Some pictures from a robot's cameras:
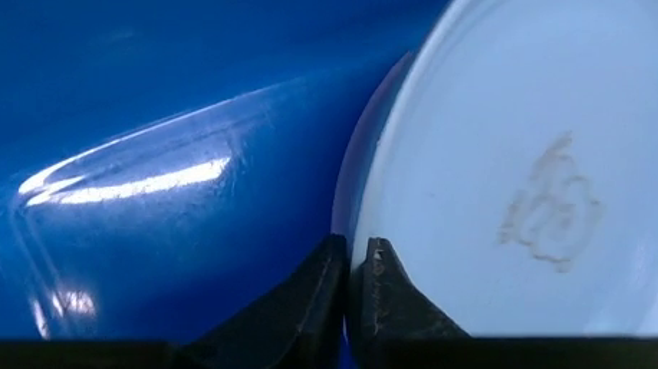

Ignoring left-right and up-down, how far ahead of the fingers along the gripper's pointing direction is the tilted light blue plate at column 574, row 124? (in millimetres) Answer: 55 mm
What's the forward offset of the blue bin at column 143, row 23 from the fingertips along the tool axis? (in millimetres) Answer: 35 mm
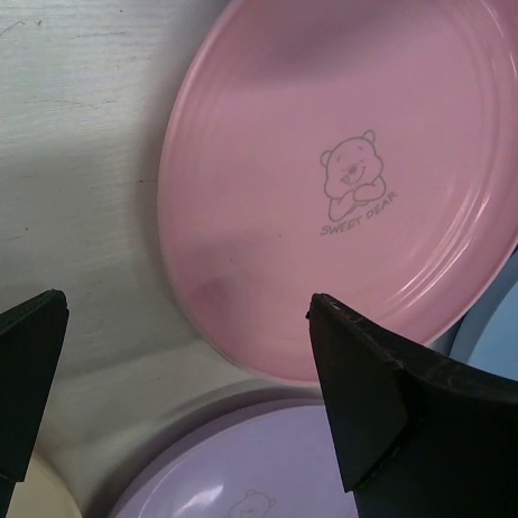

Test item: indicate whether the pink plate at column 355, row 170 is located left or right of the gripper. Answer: Right
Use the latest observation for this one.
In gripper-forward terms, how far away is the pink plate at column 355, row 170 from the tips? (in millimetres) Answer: 81 mm
